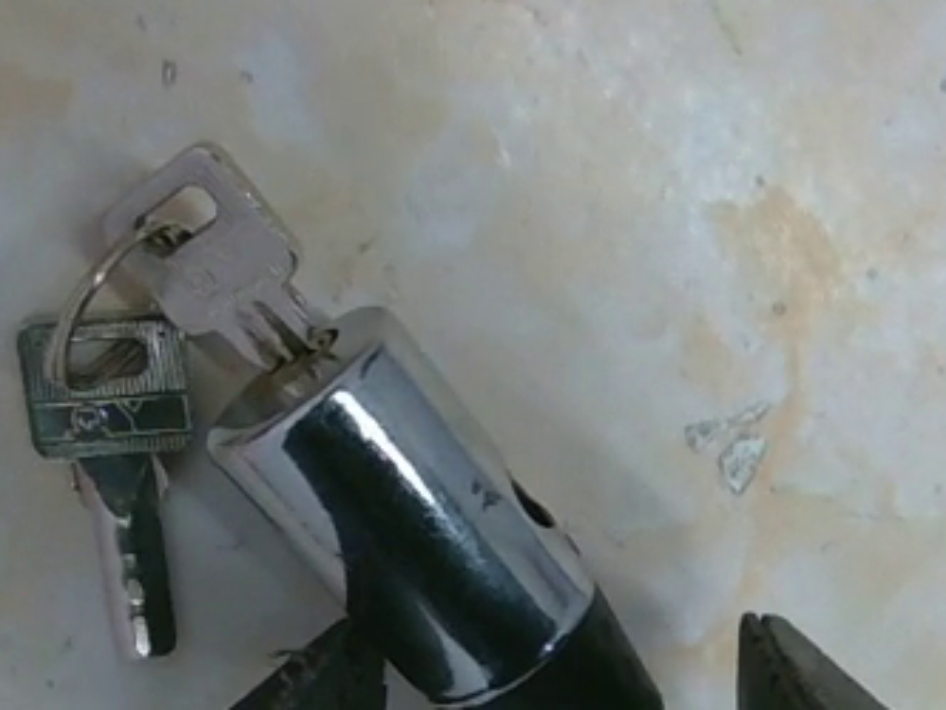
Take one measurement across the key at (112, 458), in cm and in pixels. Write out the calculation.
Actual size ≈ 4.0 cm
Endpoints: (98, 318), (132, 658)
Apparent size = √((132 - 98)² + (658 - 318)²) = 342 px
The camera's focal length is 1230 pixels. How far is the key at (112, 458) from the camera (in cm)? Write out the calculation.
Distance from the camera = focal length × actual size / apparent size = 1230 × 4.0 / 342 = 14.4 cm
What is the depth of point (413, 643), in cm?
13.4
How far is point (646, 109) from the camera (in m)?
0.148
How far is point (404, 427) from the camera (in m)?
0.127
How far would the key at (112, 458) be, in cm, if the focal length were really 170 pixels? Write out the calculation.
Distance from the camera = focal length × actual size / apparent size = 170 × 4.0 / 342 = 2.0 cm
